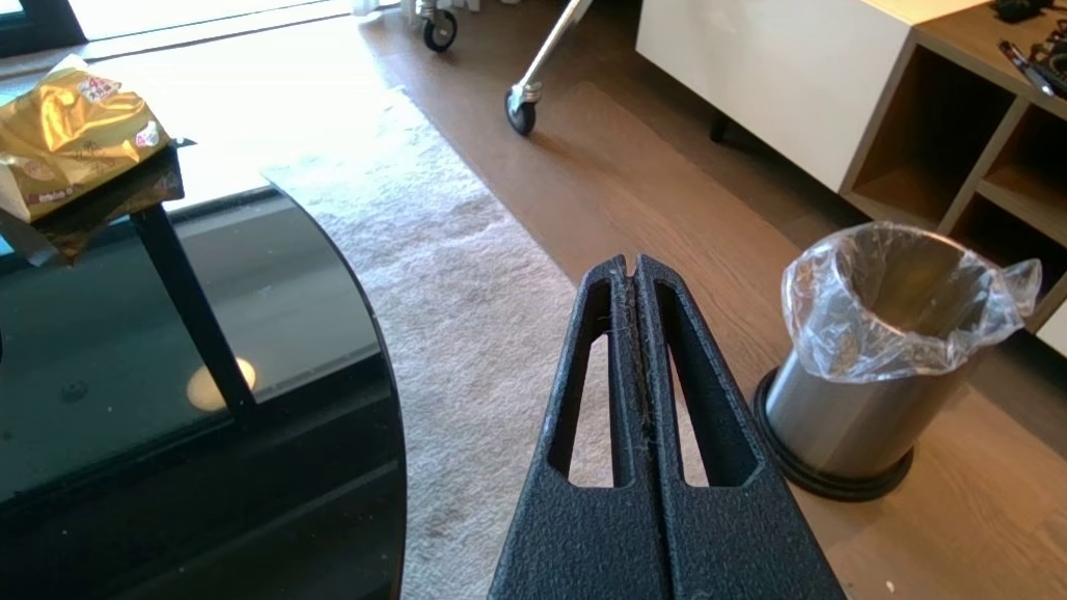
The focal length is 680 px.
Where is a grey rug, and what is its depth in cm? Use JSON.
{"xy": [468, 288], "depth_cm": 114.0}
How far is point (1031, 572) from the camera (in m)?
0.868
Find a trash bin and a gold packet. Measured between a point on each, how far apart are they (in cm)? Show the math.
Trash bin: pixel (901, 301), depth ≈ 86.8 cm
Gold packet: pixel (34, 153), depth ≈ 50.7 cm
Gap in the image plane ≈ 83.3 cm
Depth gap = 86.8 − 50.7 = 36.1 cm
Total distance = √(gap in the image plane² + depth gap²) = √(83.3² + 36.1²) = 90.8 cm
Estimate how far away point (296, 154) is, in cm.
136.4
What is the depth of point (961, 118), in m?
1.216
